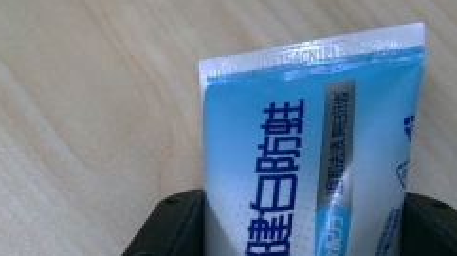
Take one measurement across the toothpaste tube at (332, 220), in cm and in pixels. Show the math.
Actual size: about 4.1 cm
Edge pixels: (205, 220), (401, 220)
Apparent size = 401 - 205 = 196 px
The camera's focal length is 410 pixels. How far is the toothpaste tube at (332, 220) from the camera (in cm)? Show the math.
Depth = focal length * actual size / apparent size = 410 * 4.1 / 196 = 8.6 cm
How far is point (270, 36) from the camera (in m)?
0.123
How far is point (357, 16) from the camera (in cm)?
12.4
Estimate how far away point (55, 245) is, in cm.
11.0
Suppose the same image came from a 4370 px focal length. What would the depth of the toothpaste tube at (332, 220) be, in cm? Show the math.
Depth = focal length * actual size / apparent size = 4370 * 4.1 / 196 = 91.4 cm
